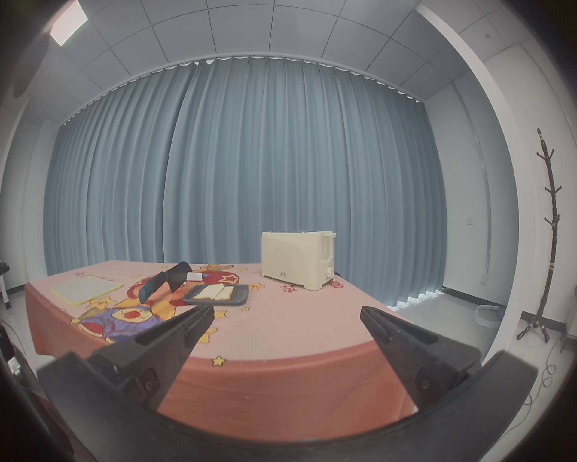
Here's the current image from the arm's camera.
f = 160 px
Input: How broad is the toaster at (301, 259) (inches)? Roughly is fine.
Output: roughly 6 in
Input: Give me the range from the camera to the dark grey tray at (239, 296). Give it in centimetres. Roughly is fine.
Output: roughly 35 cm
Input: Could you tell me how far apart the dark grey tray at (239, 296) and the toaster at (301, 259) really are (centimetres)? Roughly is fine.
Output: roughly 19 cm
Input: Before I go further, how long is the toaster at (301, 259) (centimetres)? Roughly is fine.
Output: roughly 23 cm
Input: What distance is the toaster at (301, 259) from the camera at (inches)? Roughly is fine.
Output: roughly 17 in
